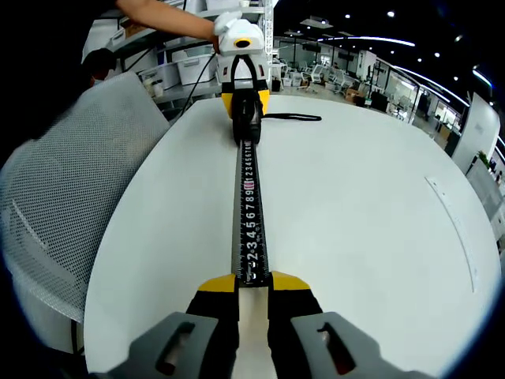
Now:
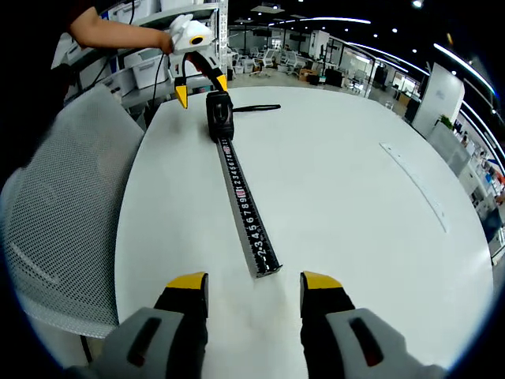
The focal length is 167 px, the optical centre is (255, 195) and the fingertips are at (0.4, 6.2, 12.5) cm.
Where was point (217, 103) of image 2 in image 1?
[243, 98]
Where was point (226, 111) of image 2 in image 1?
[252, 109]
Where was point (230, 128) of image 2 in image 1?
[255, 128]
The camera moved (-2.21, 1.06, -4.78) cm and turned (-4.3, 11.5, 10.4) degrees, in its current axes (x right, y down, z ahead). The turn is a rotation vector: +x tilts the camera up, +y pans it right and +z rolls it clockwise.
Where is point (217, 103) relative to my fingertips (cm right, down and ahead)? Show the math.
In image 1: (243, 98)
Lens distortion: too large to triangulate
Depth by eye ≈ 25.3 cm
Right of the camera ≈ -6.5 cm
Down from the camera ≈ -16.0 cm
From the fingertips = (right, down, depth) - fingertips = (-6.5, -16.0, 25.3) - (0.4, 6.2, 12.5) = (-6.9, -22.2, 12.8) cm
Between the fingers? no
